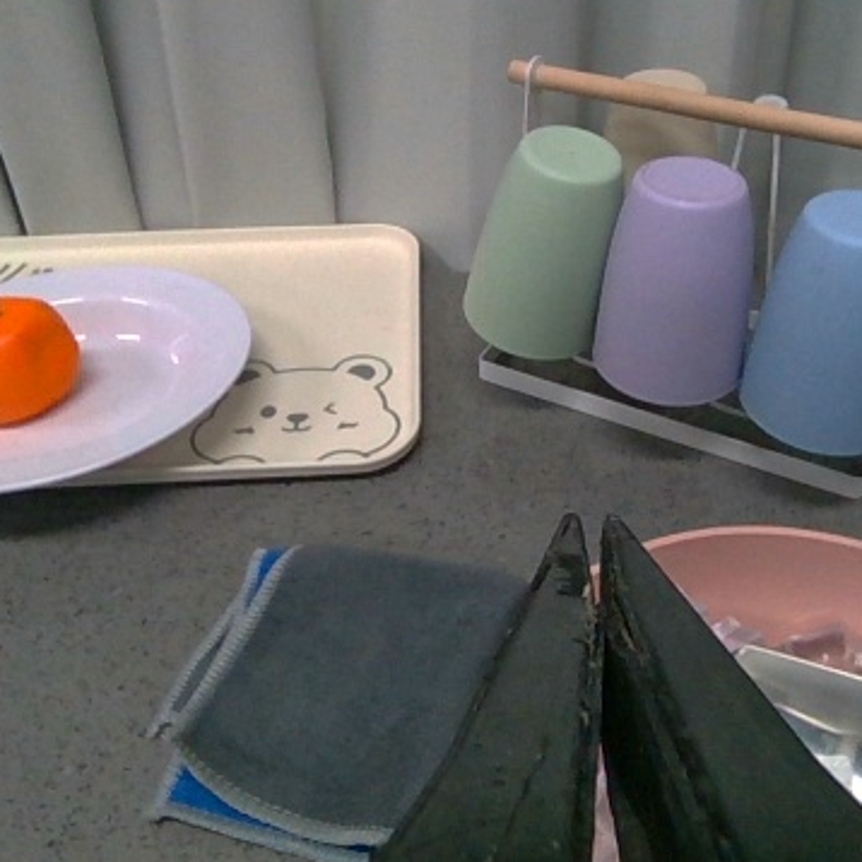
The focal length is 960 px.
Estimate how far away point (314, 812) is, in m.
0.057
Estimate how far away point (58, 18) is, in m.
0.603
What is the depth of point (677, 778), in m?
0.069
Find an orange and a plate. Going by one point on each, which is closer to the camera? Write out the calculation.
Orange: pixel (1, 359), depth ≈ 50.5 cm
Plate: pixel (162, 335), depth ≈ 59.5 cm
Compare the depths: 50.5 < 59.5
Closer: orange
